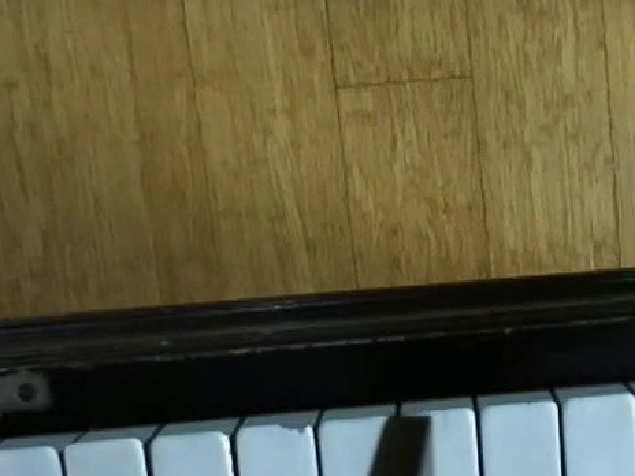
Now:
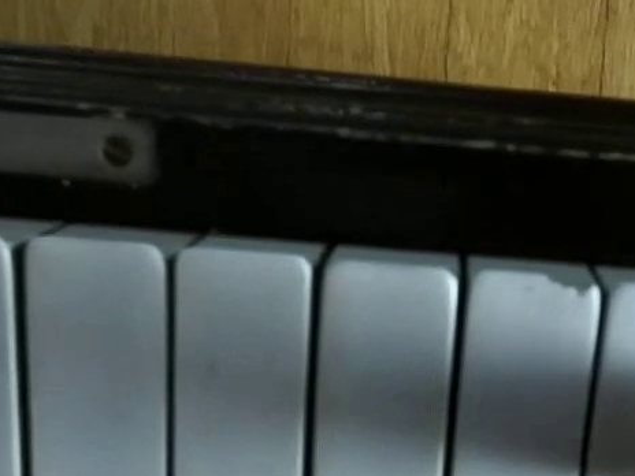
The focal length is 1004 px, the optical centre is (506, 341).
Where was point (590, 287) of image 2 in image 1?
[308, 427]
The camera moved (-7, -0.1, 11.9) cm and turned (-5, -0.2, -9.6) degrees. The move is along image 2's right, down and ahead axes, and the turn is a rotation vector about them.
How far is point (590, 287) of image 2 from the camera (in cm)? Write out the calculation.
In image 1: (308, 427)
Lens distortion: small
Without the rotation = (308, 427) rotated by (5, 0.2, 9.6) degrees = (308, 306)
Shift in x = 308 − 590 = -282 px
Pixels from centre = 308 − 506 = -198 px
Depth = (focal length × move right − pixels from centre × move ahead) ÷ shift = (1004 × (-7) − (-198) × 11.9) ÷ (-282) = (-7028 − (-2356.2)) ÷ (-282) = -4671.8 ÷ (-282) = 16.6 cm
